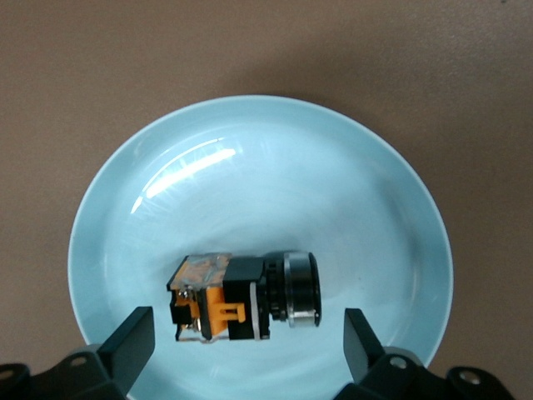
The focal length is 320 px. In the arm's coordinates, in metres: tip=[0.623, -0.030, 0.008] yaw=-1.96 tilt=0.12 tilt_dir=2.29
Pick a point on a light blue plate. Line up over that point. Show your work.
Light blue plate: at (258, 175)
Spot straight below the gripper: (252, 309)
Offset right in the image ≈ 0.007 m
Offset up in the image ≈ 0.076 m
Image right, in the arm's axes = (cos(yaw), sin(yaw)) = (cos(-1.96), sin(-1.96)) = (-0.379, -0.925)
Image up, in the arm's axes = (-sin(yaw), cos(yaw)) = (0.925, -0.379)
Move = offset right × image right + offset up × image up = 0.007 × (-0.379, -0.925) + 0.076 × (0.925, -0.379) = (0.068, -0.035) m
Goal = tip + move = (0.623, -0.030) + (0.068, -0.035) = (0.691, -0.065) m
Length of the move = √(0.068² + (-0.035)²) = 0.076 m
Lined up before moving (within 0.02 m)? 0.076 ≥ 0.02, so no
